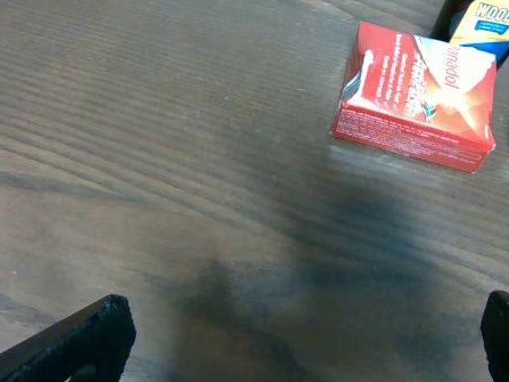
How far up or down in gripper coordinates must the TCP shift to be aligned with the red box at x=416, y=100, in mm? 24 mm up
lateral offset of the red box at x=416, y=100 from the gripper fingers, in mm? 64 mm to the right
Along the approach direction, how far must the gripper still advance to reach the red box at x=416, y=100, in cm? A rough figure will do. approximately 13 cm
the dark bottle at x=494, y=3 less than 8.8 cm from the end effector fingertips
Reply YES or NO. NO
